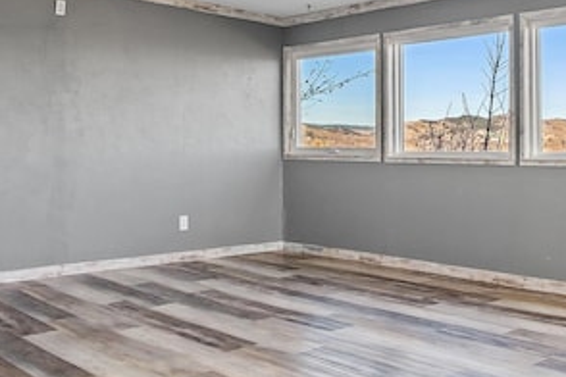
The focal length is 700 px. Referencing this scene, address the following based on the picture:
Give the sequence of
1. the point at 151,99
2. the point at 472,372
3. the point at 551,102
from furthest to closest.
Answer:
the point at 151,99
the point at 551,102
the point at 472,372

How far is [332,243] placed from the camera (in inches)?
274

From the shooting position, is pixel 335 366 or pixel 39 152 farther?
pixel 39 152

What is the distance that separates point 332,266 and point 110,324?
2570 mm

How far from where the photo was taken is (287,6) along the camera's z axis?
6744 mm

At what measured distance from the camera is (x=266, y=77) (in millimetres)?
7266

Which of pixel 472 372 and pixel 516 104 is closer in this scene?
pixel 472 372

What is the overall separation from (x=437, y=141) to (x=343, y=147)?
3.62 feet

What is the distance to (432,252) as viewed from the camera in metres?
6.07

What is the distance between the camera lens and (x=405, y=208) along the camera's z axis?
6.28 metres

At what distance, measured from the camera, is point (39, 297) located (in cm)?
502

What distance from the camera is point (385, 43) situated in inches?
255

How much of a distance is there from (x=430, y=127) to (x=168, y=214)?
254cm

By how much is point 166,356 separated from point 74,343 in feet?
1.95

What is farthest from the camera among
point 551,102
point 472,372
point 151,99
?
point 151,99

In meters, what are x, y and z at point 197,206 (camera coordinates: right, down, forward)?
(-0.82, 0.17, 6.75)

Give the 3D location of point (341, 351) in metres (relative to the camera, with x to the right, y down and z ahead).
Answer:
(0.31, 0.86, 3.77)

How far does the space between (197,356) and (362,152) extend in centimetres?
352

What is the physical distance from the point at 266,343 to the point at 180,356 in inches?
19.8

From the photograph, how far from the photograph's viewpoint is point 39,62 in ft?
18.5

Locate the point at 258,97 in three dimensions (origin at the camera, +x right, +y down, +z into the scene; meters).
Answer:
(-0.25, -0.96, 7.21)

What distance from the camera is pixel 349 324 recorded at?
4.33 m

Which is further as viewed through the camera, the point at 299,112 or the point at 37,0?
the point at 299,112
